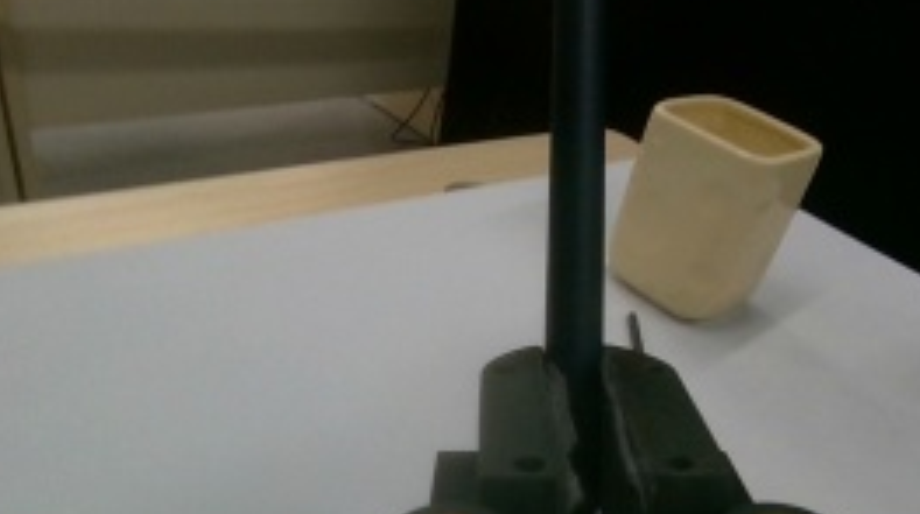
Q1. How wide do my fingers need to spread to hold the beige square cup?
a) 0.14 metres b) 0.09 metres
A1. b) 0.09 metres

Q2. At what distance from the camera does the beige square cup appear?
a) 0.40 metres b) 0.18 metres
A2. a) 0.40 metres

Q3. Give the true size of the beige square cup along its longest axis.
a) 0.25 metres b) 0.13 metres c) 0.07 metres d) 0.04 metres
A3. b) 0.13 metres

